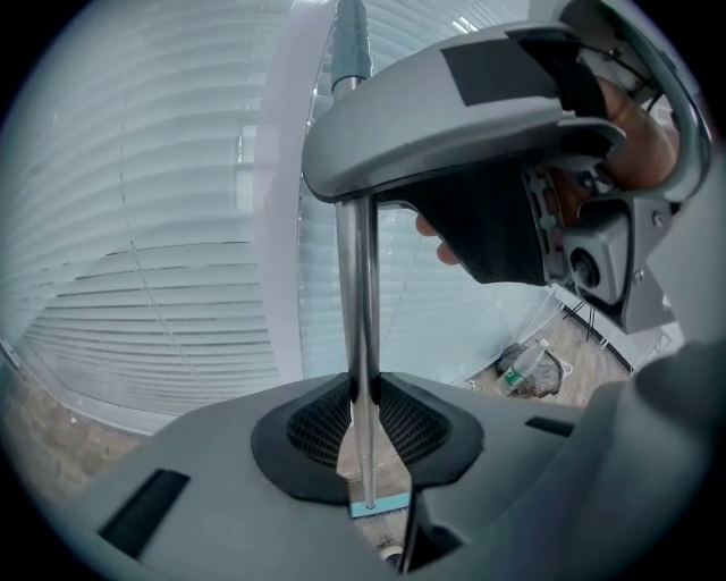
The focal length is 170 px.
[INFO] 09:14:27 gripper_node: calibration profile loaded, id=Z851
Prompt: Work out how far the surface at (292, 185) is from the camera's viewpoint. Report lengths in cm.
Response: 11.1 cm

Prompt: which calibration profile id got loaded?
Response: The loaded calibration profile id is Z851.

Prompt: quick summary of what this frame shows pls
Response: A fisheye view of a grey and black gripper around an upright metal pole with a light blue head at the bottom, with white blinds behind glass and a bottle on the floor in the background.

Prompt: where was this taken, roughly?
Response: Indoors, beside glass with white blinds

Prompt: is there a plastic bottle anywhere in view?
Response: Yes, there's a clear plastic bottle with a green label on the floor at the right.

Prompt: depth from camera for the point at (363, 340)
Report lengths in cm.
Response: 9.7 cm

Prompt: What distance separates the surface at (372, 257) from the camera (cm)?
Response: 8.7 cm

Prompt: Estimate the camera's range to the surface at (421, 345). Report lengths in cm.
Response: 36.3 cm

